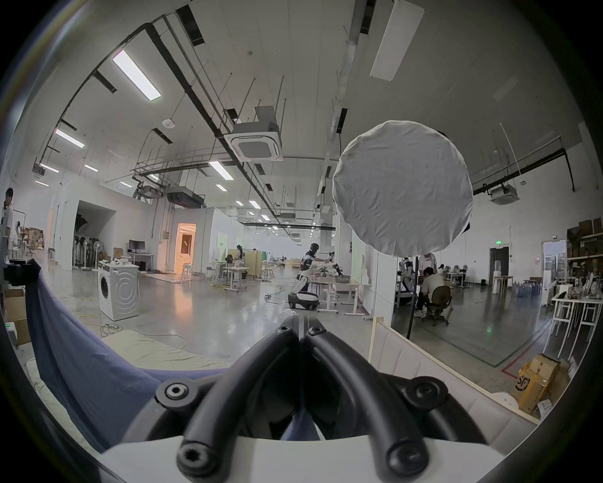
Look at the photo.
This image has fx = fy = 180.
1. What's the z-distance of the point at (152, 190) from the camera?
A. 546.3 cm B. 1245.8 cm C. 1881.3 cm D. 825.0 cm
A. 546.3 cm
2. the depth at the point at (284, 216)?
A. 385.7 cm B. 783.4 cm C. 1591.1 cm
B. 783.4 cm
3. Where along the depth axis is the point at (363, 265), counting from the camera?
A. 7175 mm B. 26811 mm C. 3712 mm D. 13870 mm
C. 3712 mm
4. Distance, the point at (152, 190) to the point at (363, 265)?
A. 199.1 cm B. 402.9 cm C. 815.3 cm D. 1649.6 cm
C. 815.3 cm
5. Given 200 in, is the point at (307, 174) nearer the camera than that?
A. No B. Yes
A. No
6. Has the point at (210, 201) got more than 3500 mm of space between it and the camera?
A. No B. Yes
B. Yes
